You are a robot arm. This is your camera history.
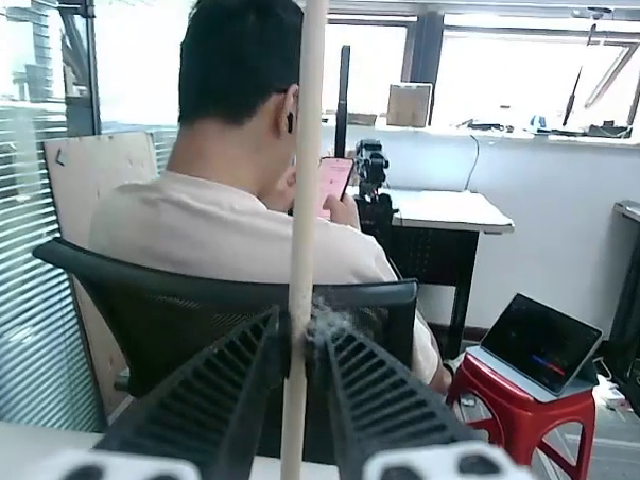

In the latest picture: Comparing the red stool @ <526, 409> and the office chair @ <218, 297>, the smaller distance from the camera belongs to the office chair.
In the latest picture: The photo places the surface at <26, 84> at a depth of 1024 millimetres.
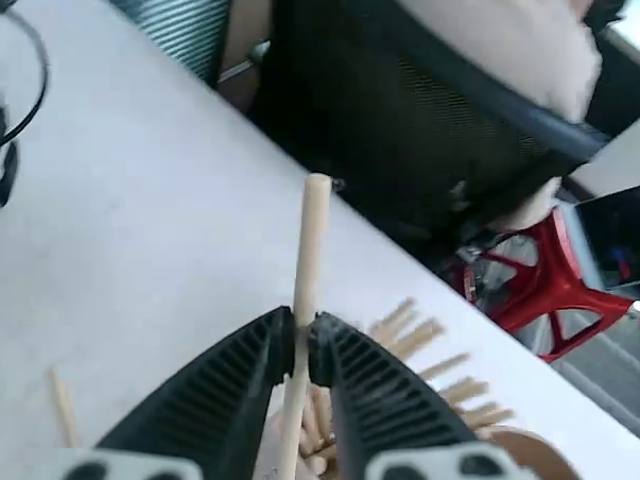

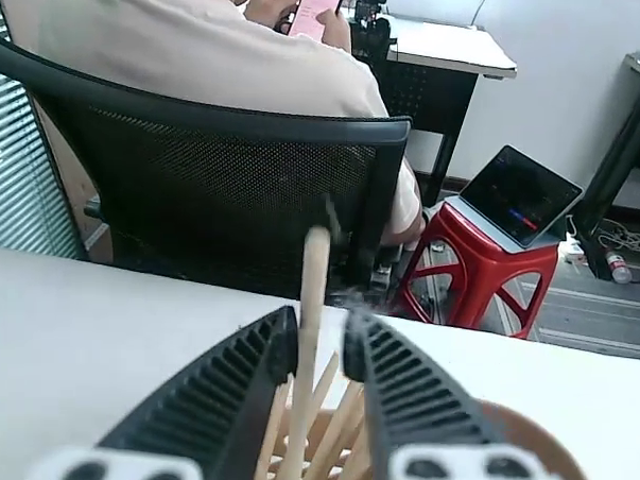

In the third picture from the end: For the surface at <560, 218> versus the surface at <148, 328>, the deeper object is the surface at <560, 218>.
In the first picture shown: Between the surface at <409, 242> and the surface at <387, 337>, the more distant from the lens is the surface at <409, 242>.
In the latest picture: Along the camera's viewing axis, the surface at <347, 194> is 605 millimetres out.
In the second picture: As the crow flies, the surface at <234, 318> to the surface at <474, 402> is 241 millimetres.
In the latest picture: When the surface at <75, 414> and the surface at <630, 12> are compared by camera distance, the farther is the surface at <630, 12>.
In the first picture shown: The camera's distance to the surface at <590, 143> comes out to 2032 millimetres.
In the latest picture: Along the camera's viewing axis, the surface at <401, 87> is 1831 millimetres out.
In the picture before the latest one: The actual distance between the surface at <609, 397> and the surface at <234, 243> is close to 1763 millimetres.
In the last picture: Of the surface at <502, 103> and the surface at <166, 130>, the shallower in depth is the surface at <166, 130>.
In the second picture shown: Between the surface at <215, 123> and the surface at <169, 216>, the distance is 132 millimetres.
